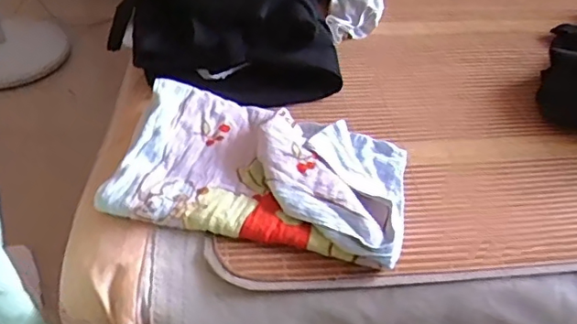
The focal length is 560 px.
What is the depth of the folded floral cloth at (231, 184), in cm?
61.7
